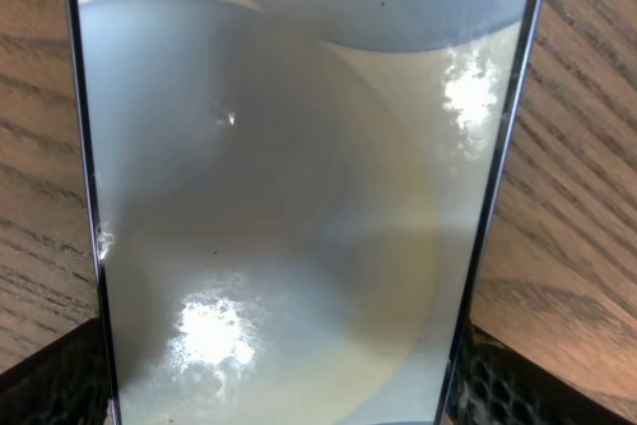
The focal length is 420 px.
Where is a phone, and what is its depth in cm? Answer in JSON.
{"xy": [298, 91], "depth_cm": 6.8}
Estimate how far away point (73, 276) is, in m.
0.095
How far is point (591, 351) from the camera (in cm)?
10.0
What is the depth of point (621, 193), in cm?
8.7
